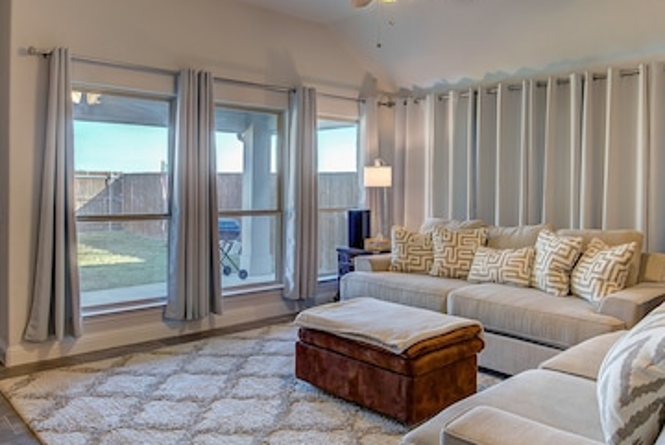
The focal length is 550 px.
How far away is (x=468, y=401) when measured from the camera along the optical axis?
192cm

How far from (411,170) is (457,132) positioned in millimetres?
805

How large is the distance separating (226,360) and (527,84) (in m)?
3.35

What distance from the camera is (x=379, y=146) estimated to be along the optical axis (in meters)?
6.05

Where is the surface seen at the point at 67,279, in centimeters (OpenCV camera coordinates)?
(-186, 39, 420)

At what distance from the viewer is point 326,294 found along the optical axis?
5709mm

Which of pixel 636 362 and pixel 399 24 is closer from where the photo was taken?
pixel 636 362

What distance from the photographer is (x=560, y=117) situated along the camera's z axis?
14.9ft

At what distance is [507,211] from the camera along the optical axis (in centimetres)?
496

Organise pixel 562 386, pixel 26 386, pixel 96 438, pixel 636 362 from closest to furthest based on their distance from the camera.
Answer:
pixel 636 362 → pixel 562 386 → pixel 96 438 → pixel 26 386

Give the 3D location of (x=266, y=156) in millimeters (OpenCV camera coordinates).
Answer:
(-612, -657, 5439)

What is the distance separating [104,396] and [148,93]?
236 cm

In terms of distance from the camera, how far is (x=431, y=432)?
1.68 m

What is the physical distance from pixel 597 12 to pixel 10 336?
4.77 meters

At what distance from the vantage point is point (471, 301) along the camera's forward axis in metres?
3.74

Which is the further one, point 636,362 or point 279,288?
point 279,288

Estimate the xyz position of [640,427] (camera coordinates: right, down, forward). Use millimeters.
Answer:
(813, 540, 1399)

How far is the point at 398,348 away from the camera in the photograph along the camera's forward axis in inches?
109

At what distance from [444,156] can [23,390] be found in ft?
12.9

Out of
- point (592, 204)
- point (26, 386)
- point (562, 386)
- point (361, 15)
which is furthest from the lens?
point (361, 15)

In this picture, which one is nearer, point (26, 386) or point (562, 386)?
point (562, 386)

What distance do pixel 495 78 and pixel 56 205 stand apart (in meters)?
3.79

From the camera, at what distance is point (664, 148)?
3876 millimetres
